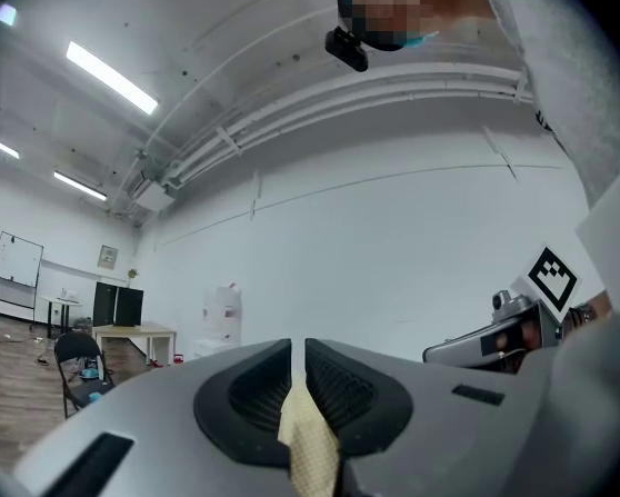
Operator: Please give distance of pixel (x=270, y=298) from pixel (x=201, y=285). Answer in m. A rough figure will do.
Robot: 1.0 m
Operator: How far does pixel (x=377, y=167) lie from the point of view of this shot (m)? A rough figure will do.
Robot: 1.4 m
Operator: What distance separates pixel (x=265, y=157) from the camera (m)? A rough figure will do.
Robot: 2.0 m
